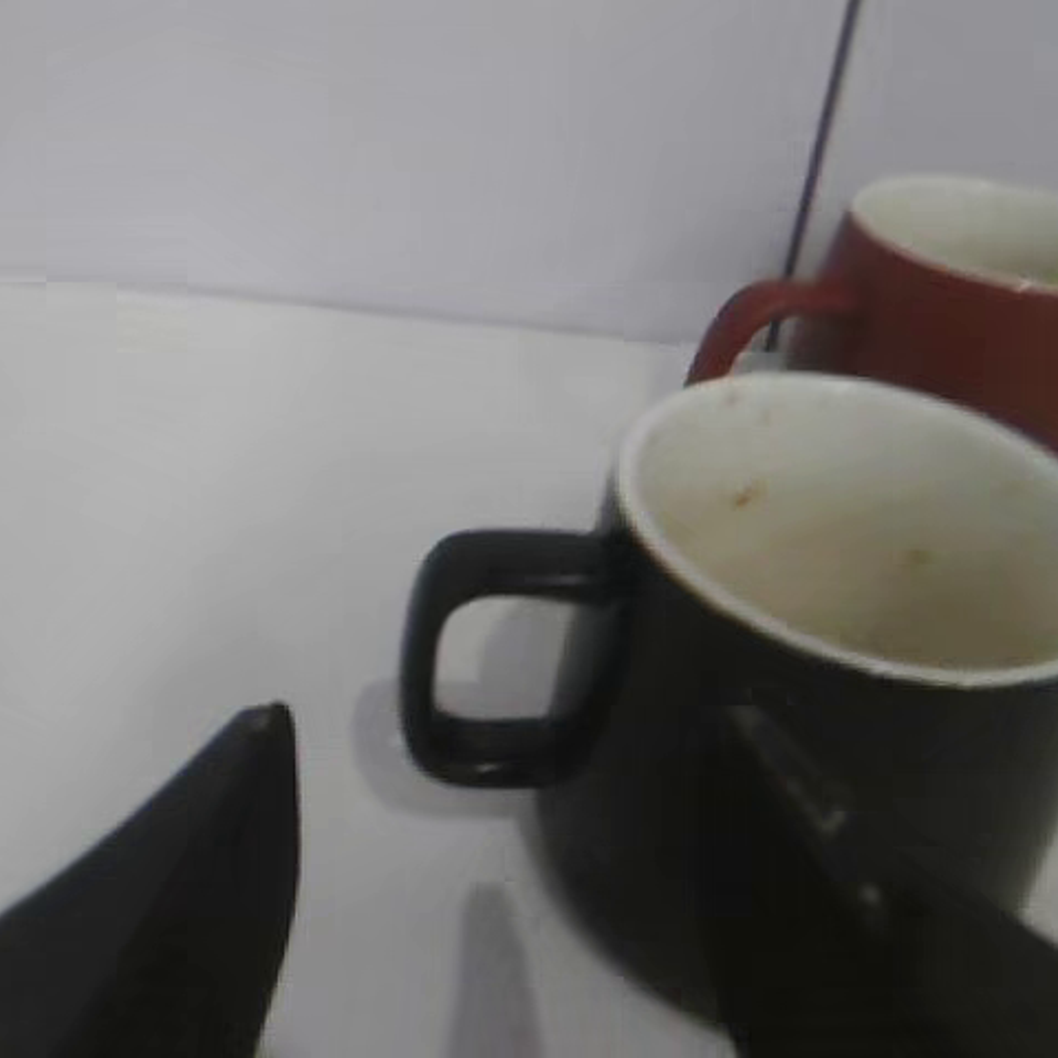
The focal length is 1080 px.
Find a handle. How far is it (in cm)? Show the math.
Location: (765, 303)
Endpoints: (699, 348), (835, 284)
Apparent span = √((835 − 699)² + (348 − 284)²) = 150 px
Actual span ≈ 3.8 cm
Depth = focal length × actual span ÷ apparent span = 1080 × 3.8 ÷ 150 = 27.4 cm
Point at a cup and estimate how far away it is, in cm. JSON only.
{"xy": [845, 556], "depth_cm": 22.2}
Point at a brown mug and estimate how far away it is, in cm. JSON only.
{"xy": [1001, 298], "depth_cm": 26.1}
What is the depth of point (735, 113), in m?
0.36
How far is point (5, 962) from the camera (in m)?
0.07
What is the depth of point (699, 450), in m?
0.21
